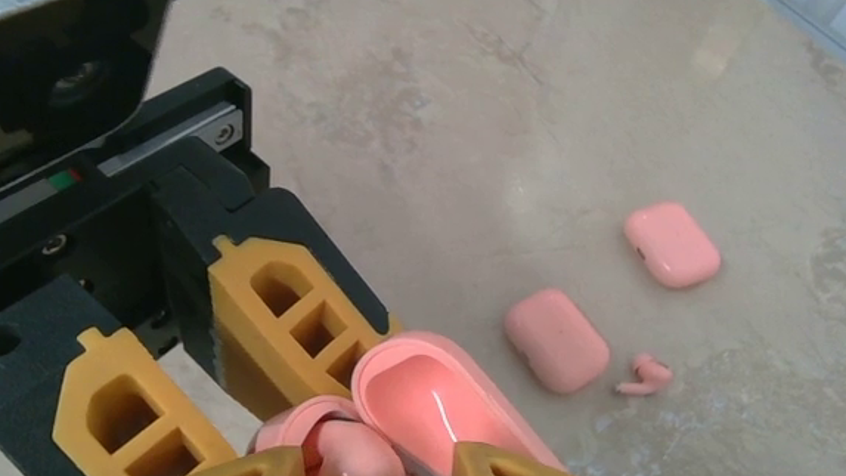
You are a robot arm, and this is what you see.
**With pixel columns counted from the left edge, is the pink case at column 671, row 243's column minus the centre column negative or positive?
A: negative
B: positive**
B: positive

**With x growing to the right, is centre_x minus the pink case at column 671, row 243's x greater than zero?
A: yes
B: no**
B: no

